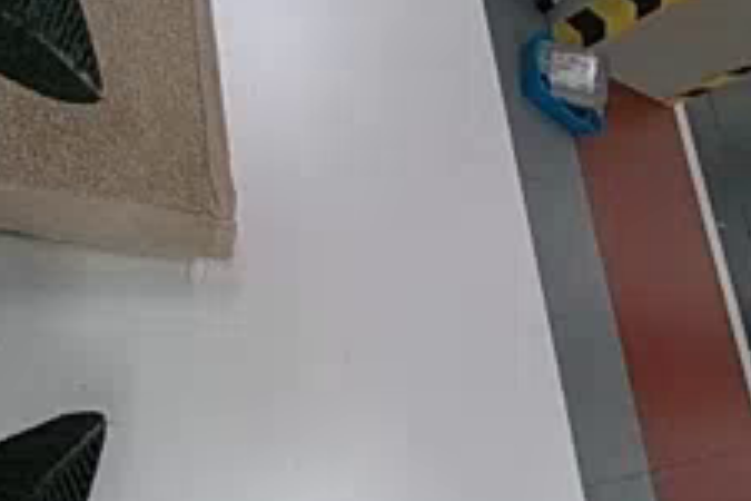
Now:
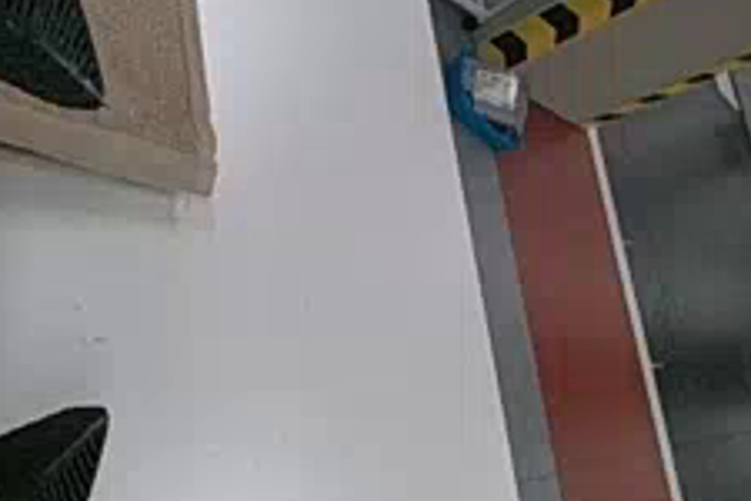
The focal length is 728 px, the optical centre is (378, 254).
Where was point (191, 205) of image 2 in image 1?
[211, 270]
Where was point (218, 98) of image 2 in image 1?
[242, 141]
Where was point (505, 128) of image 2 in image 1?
[584, 111]
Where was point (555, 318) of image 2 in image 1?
[644, 309]
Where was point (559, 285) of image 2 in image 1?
[647, 273]
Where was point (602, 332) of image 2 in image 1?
[696, 321]
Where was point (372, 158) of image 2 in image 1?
[420, 189]
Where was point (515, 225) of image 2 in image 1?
[599, 212]
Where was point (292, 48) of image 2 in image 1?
[326, 75]
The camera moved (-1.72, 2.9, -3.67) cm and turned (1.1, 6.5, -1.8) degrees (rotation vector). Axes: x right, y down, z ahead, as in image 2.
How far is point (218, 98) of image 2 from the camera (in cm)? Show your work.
Same point in image 1: (242, 141)
Lens distortion: small
Without the rotation = (242, 141) rotated by (-1.1, -6.5, 1.8) degrees = (158, 147)
Shift in x = 158 − 218 = -60 px
Pixels from centre = 158 − 378 = -220 px
Depth = (focal length × move right − pixels from centre × move ahead) ÷ shift = (728 × (-1.72) − (-220) × (-3.67)) ÷ (-60) = (-1252.16 − 807.4) ÷ (-60) = -2059.56 ÷ (-60) = 34.3 cm
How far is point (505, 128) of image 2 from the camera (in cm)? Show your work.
Same point in image 1: (584, 111)
Lens distortion: small
Without the rotation = (584, 111) rotated by (-1.1, -6.5, 1.8) degrees = (501, 134)
Shift in y = 134 − 128 = 6 px, too small to triangulate
Depth ≈ 230.2 cm
